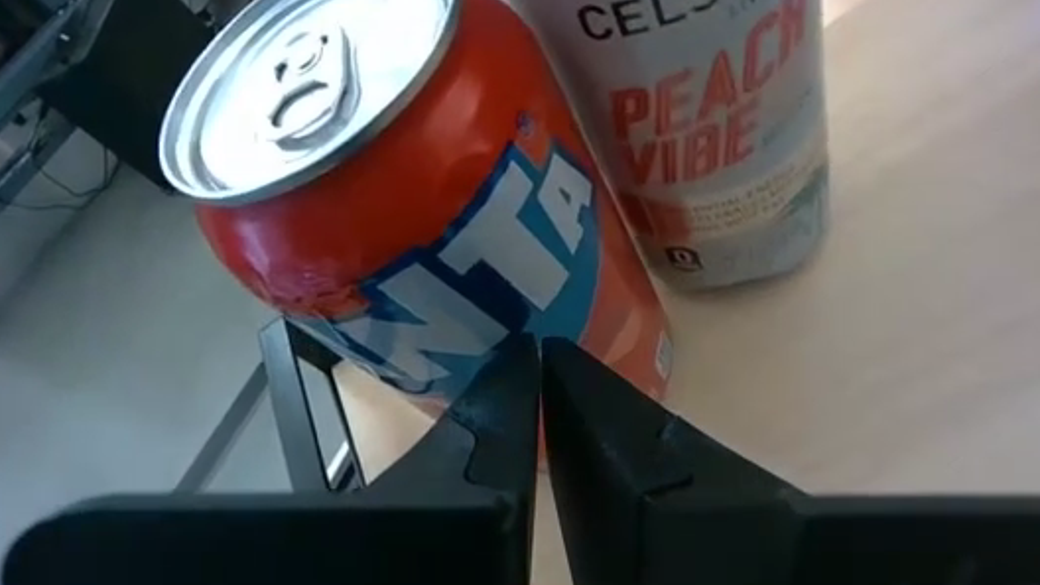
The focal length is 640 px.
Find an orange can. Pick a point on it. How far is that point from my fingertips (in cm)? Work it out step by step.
Where the fingertips would meet: pixel (539, 361), depth ≈ 11.0 cm
Orange can: pixel (377, 154), depth ≈ 8.4 cm
Ahead = object depth - fingertip depth = 8.4 - 11.0 = -2.6 cm
Right of the fingertips ≈ -2.4 cm
Down from the fingertips ≈ -3.2 cm
Total distance = √(ahead² + right² + down²) = √((-2.6)² + (-2.4)² + (-3.2)²) = 4.8 cm
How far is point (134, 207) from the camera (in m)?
2.39
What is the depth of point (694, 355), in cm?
17.2
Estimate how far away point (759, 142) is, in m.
0.13
